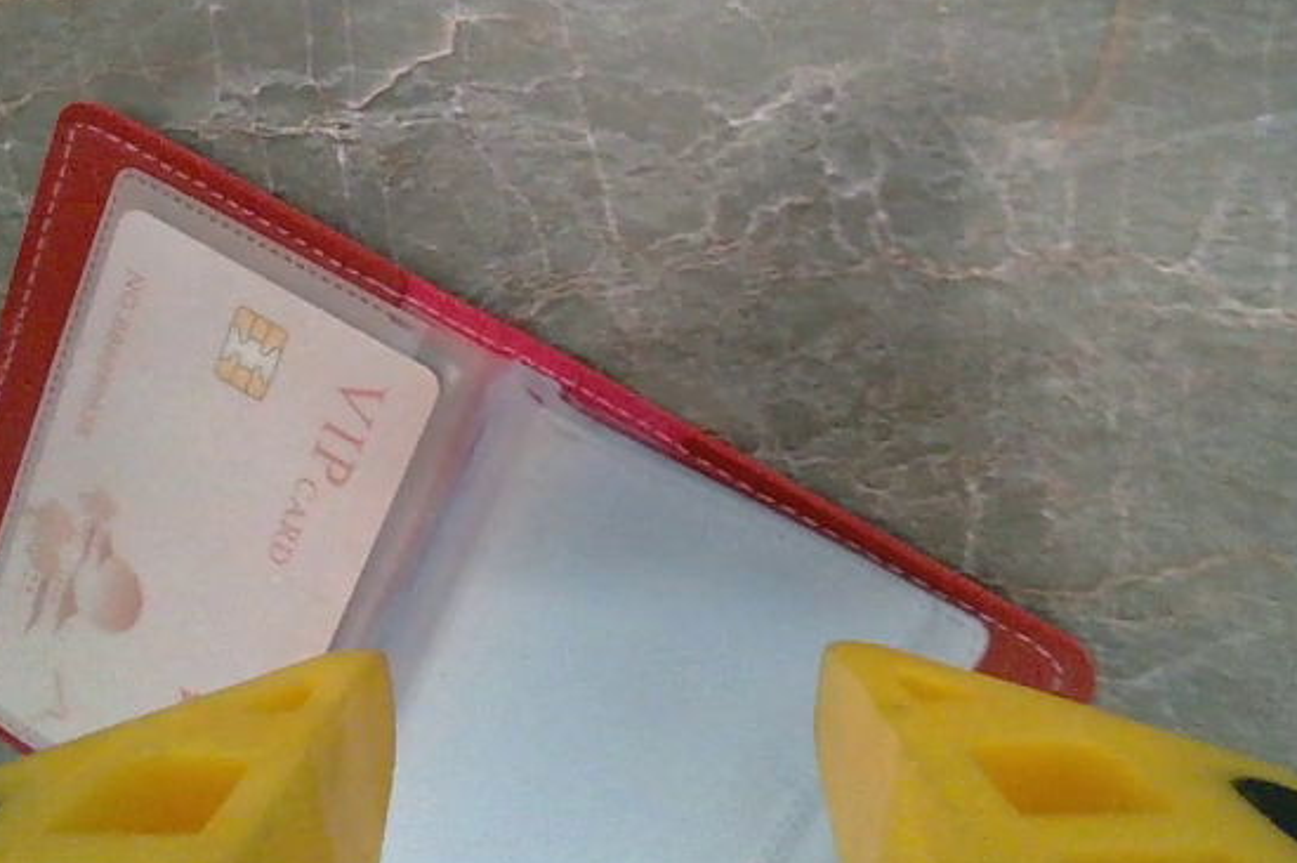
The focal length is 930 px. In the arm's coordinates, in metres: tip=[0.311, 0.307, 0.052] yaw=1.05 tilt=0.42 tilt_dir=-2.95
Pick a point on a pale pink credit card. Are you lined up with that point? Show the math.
Pale pink credit card: pixel (227, 435)
Where the gripper would land: (666, 570)
Error right in the picture ≈ -0.068 m
Error up in the picture ≈ 0.014 m
Picture right, in the arm's axes = (cos(yaw), sin(yaw)) = (cos(1.05), sin(1.05)) = (0.498, 0.867)
Picture up, in the arm's axes = (-sin(yaw), cos(yaw)) = (-0.867, 0.498)
Move = error right × picture right + error up × picture up = -0.068 × (0.498, 0.867) + 0.014 × (-0.867, 0.498) = (-0.046, -0.052) m
Target = tip + move = (0.311, 0.307) + (-0.046, -0.052) = (0.265, 0.255) m
Length of the move = √((-0.046)² + (-0.052)²) = 0.069 m
Lined up (within 0.02 m)? 0.069 ≥ 0.02, so no
